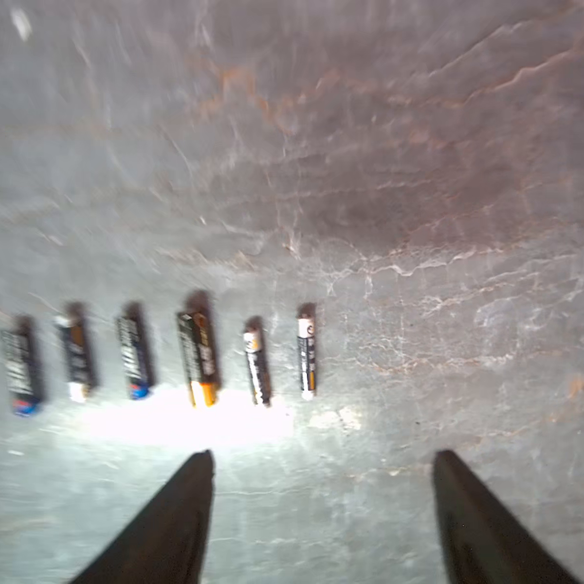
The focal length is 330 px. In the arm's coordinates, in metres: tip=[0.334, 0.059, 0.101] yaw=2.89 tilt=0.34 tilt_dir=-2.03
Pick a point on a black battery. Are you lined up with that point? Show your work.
Black battery: at (17, 343)
Spot straight below the gripper: (308, 359)
Gap right in the image ~ -0.152 m
Gap up in the image ~ 0.012 m
Image right, in the arm's axes = (cos(yaw), sin(yaw)) = (cos(2.89), sin(2.89)) = (-0.969, 0.249)
Image up, in the arm's axes = (-sin(yaw), cos(yaw)) = (-0.249, -0.969)
Move = gap right * image right + gap up * image up = -0.152 * (-0.969, 0.249) + 0.012 * (-0.249, -0.969) = (0.144, -0.049) m
Target = tip + move = (0.334, 0.059) + (0.144, -0.049) = (0.478, 0.010) m
Length of the move = sqrt(0.144**2 + (-0.049)**2) = 0.152 m
Lined up (within 0.02 m)? 0.152 >= 0.02, so no
